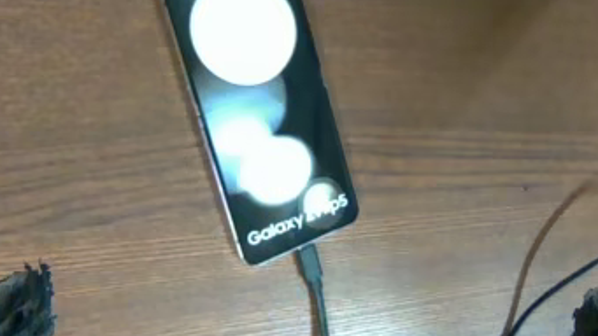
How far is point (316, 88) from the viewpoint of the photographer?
0.305 m

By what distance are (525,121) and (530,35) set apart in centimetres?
5.9

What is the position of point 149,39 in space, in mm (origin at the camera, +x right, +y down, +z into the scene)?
(-72, -63, 275)

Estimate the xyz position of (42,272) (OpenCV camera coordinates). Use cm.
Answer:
(-11.4, 4.6, 26.4)

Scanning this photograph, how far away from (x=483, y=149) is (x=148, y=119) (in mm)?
210

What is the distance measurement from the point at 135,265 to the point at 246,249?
0.176 feet

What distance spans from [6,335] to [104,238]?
0.193 meters

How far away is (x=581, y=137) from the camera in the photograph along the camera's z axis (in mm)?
400

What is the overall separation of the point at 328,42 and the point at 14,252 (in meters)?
0.185

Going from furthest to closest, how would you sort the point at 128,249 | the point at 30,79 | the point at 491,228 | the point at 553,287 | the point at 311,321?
1. the point at 553,287
2. the point at 491,228
3. the point at 311,321
4. the point at 128,249
5. the point at 30,79

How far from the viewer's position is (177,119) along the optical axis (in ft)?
0.931

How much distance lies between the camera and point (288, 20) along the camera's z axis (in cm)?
29.5

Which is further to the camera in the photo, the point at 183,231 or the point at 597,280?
the point at 597,280

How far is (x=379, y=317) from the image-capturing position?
33.9 centimetres

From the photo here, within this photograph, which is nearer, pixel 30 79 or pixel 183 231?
pixel 30 79

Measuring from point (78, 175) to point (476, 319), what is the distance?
25.5cm

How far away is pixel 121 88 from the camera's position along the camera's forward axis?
272mm

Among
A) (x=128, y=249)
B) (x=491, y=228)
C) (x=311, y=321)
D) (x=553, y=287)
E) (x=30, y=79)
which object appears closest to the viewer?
(x=30, y=79)

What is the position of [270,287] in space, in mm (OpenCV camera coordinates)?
(-14, 63, 310)

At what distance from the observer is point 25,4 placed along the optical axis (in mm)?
253

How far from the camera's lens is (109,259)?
27.6 centimetres

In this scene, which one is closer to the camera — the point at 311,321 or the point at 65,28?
the point at 65,28

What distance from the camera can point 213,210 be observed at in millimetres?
294
